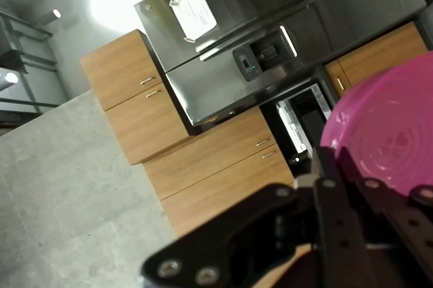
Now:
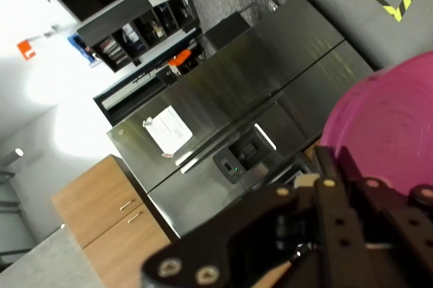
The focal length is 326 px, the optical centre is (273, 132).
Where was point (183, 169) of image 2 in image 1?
[202, 56]
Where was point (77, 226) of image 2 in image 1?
[100, 91]
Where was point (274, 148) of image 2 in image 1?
[295, 54]
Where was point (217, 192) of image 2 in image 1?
[232, 86]
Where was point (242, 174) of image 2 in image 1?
[259, 73]
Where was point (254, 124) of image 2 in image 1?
[280, 25]
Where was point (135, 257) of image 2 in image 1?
[149, 128]
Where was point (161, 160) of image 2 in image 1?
[185, 44]
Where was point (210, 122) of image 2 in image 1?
[237, 14]
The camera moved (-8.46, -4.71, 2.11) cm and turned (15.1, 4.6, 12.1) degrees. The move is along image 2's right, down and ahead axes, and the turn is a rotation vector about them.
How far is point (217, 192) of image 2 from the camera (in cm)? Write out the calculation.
Match in image 1: (232, 86)
Lens distortion: small
Without the rotation = (232, 86) rotated by (-15.1, -4.6, -12.1) degrees = (205, 184)
Parallax in x = 205 - 217 = -12 px
Pixels from centre = 205 - 273 = -68 px
Depth = (focal length × move right - pixels from centre × move ahead) / parallax = (326 × (-8.46) - (-68) × 2.11) / (-12) = (-2757.96 - (-143.48)) / (-12) = -2614.48 / (-12) = 217.9 cm
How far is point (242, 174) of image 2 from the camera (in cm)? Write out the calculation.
Match in image 1: (259, 73)
Lens distortion: small
Without the rotation = (259, 73) rotated by (-15.1, -4.6, -12.1) degrees = (230, 166)
Parallax in x = 230 - 242 = -12 px
Pixels from centre = 230 - 273 = -43 px
Depth = (focal length × move right - pixels from centre × move ahead) / parallax = (326 × (-8.46) - (-43) × 2.11) / (-12) = (-2757.96 - (-90.73)) / (-12) = -2667.23 / (-12) = 222.3 cm
